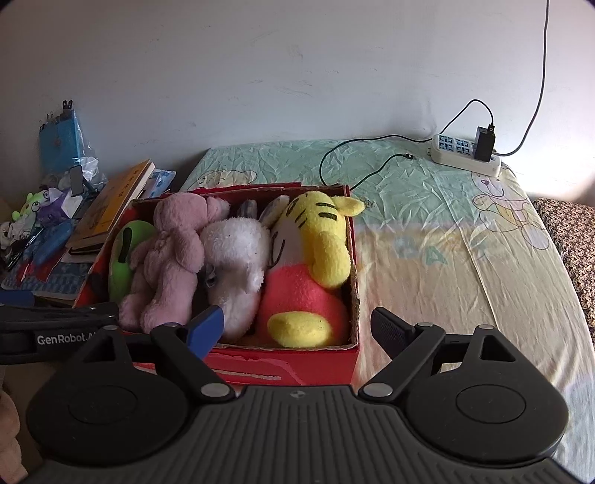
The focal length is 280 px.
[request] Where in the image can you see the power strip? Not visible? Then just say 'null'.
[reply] <461, 153>
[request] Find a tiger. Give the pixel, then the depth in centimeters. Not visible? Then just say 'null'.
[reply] <312, 253>, 23 cm
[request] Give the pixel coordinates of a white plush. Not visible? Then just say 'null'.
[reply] <238, 250>
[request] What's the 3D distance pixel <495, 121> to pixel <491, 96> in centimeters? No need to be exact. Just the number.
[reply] 7
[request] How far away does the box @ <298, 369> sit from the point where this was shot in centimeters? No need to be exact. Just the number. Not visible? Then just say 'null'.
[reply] 21
